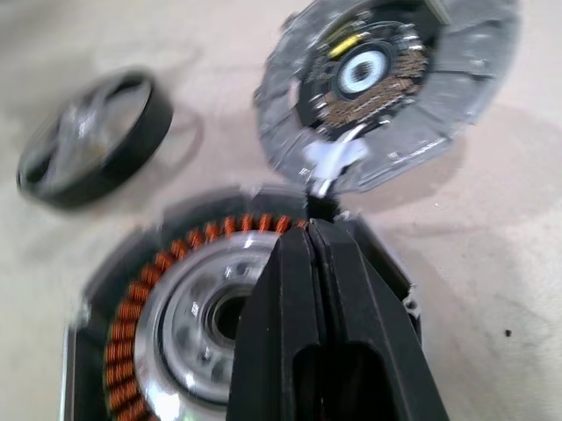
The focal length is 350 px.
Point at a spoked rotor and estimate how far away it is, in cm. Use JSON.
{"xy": [92, 141], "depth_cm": 15.6}
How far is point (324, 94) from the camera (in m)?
0.130
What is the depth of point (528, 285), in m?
0.114
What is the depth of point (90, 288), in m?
0.103
